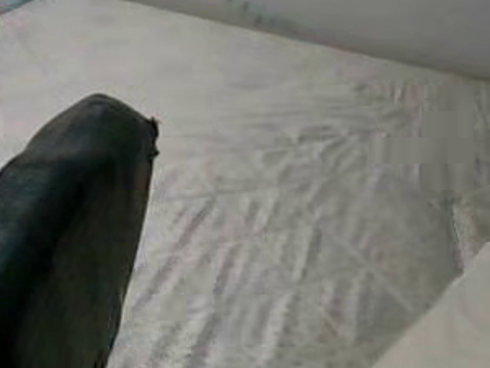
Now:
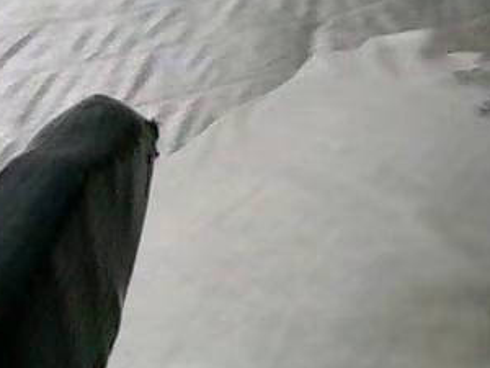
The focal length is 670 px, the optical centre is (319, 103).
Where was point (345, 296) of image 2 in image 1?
out of view
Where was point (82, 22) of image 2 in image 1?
[248, 194]
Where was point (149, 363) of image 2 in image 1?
out of view
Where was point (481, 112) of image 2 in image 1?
out of view
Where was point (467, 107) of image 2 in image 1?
out of view
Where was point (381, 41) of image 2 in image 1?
out of view
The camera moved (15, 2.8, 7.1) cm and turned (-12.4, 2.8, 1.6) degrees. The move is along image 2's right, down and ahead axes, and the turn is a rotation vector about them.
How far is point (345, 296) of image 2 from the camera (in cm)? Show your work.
Same point in image 1: out of view, so can't triangulate
Depth ≈ 34.5 cm
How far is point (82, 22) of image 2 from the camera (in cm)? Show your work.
Same point in image 1: (248, 194)
Lens distortion: small
With the camera's turn undone = (248, 194) rotated by (12.4, -2.8, -1.6) degrees = (216, 51)
Shift in x = 216 - 82 = 134 px
Pixels from centre = 216 - 319 = -103 px
Depth = (focal length × move right - pixels from centre × move ahead) / shift = (670 × 15 - (-103) × 7.1) / 134 = (10050 - (-731.3)) / 134 = 10781.3 / 134 = 80.5 cm
